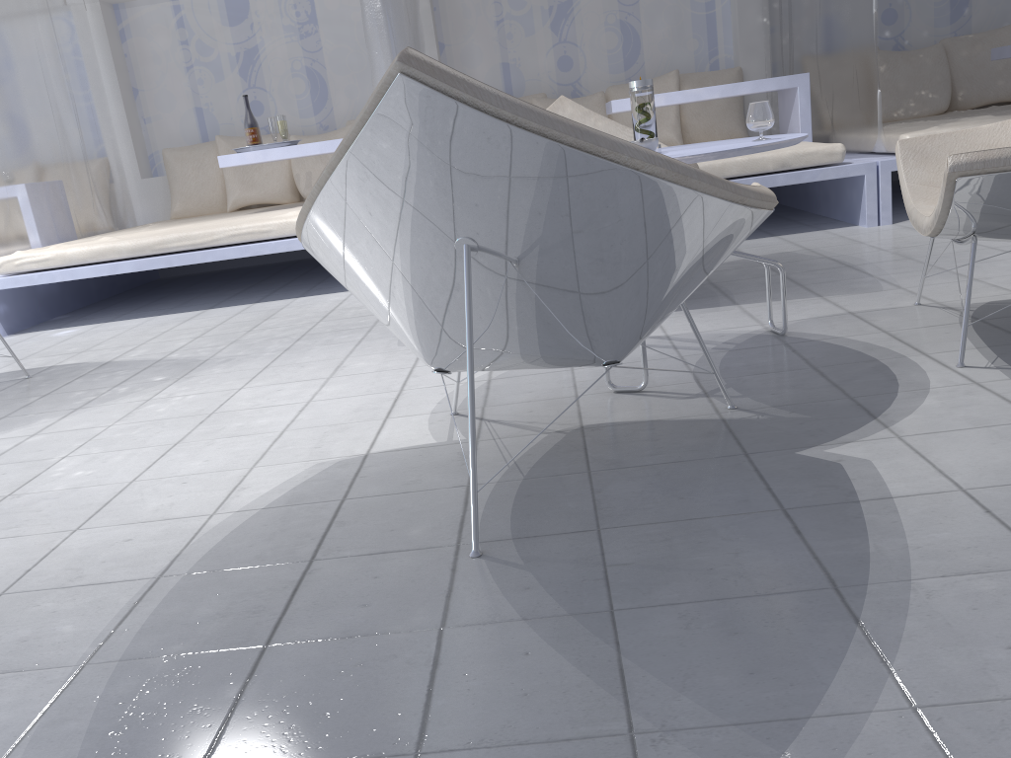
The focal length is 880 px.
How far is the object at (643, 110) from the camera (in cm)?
228.1
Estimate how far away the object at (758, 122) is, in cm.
213.9
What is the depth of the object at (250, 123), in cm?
507.6
